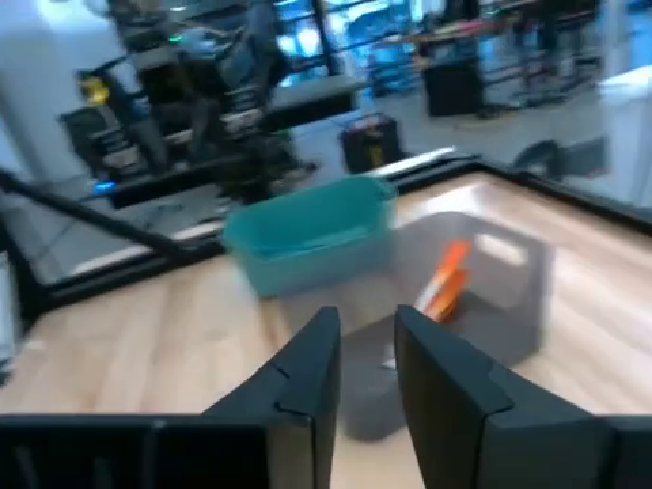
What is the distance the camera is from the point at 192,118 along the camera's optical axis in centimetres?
47.4

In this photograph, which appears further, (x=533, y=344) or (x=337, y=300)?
(x=337, y=300)

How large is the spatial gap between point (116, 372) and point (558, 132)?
134.91 inches

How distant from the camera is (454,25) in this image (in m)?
4.568

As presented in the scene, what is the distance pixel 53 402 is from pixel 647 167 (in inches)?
94.45

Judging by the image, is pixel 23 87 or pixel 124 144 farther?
pixel 23 87

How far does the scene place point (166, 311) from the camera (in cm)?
57.4

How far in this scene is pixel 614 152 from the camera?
2114 millimetres

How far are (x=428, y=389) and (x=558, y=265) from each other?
42.4 centimetres

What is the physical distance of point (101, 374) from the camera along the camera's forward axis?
0.478 meters

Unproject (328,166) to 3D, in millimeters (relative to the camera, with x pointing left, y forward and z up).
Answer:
(-16, 3621, 637)

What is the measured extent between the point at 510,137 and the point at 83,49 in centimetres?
406.1

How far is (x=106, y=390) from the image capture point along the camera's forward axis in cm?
44.9

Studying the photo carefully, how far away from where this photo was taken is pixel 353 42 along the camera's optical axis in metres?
4.739

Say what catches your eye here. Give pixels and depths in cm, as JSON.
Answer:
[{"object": "orange handle", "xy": [448, 287], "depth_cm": 40.2}]

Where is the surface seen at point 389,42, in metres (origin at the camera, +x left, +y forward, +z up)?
(-0.677, 4.732, 2.166)

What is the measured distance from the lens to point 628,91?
1.946m

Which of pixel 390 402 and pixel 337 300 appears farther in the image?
pixel 337 300
